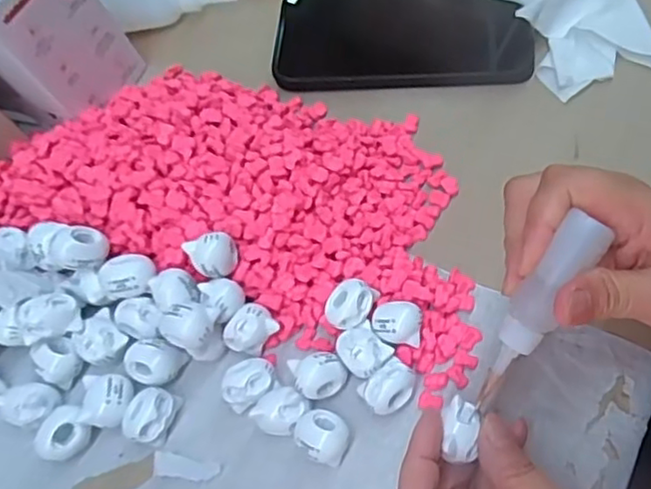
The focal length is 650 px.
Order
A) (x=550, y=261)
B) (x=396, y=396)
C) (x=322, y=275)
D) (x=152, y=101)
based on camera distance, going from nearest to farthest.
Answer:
(x=550, y=261)
(x=396, y=396)
(x=322, y=275)
(x=152, y=101)

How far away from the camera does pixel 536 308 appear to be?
0.25 metres

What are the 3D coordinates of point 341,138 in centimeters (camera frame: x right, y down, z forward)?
(1.1, -6.0, 37.5)

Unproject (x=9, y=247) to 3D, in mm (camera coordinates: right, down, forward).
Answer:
(-155, 1, 383)

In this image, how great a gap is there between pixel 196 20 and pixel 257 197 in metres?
0.18

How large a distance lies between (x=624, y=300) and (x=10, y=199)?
1.076ft

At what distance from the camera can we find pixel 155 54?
47.2 centimetres

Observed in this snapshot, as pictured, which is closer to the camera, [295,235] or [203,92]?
[295,235]

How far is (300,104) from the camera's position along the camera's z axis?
41.4 centimetres

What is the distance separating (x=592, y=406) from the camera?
0.954 feet

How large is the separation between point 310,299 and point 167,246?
8.0 centimetres

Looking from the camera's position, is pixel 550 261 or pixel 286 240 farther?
pixel 286 240

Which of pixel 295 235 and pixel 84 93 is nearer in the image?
pixel 295 235

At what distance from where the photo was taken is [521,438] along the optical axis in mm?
274

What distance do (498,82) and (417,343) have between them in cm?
17.4

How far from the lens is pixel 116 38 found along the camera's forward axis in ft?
1.43

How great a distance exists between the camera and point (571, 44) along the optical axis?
37.2cm

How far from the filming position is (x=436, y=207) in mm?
359

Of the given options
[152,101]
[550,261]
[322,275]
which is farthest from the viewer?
[152,101]

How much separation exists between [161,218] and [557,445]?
23.2cm

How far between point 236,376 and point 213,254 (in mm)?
60

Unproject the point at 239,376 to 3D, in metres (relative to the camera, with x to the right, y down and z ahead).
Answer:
(-0.037, 0.063, 0.331)

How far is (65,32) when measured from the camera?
1.329 ft
